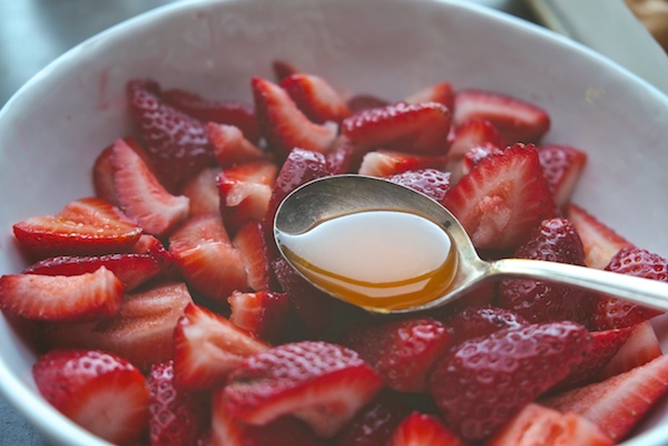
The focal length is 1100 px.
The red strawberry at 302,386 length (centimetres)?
3.6
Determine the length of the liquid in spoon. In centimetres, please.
4.6
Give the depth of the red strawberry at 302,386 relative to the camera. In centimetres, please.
24.2
